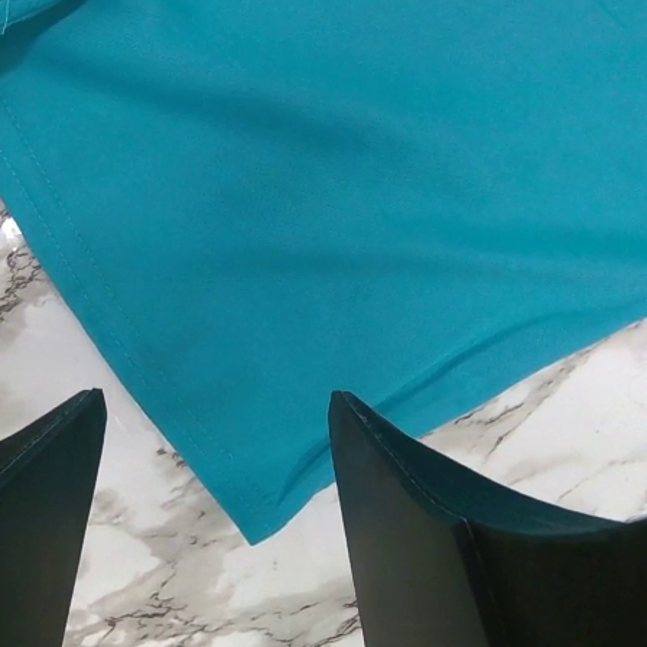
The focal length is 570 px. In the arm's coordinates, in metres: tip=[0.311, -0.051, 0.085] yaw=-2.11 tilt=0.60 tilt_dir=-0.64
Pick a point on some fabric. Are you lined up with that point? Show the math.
Fabric: pixel (399, 192)
Going straight down, the gripper lands at: (212, 333)
Offset right in the image ~ 0.069 m
Offset up in the image ~ 0.052 m
Image right, in the arm's axes = (cos(yaw), sin(yaw)) = (cos(-2.11), sin(-2.11)) = (-0.513, -0.858)
Image up, in the arm's axes = (-sin(yaw), cos(yaw)) = (0.858, -0.513)
Move = offset right * image right + offset up * image up = 0.069 * (-0.513, -0.858) + 0.052 * (0.858, -0.513) = (0.009, -0.086) m
Target = tip + move = (0.311, -0.051) + (0.009, -0.086) = (0.320, -0.137) m
Distance to move = sqrt(0.009**2 + (-0.086)**2) = 0.086 m
Lined up (within 0.02 m)? 0.086 >= 0.02, so no
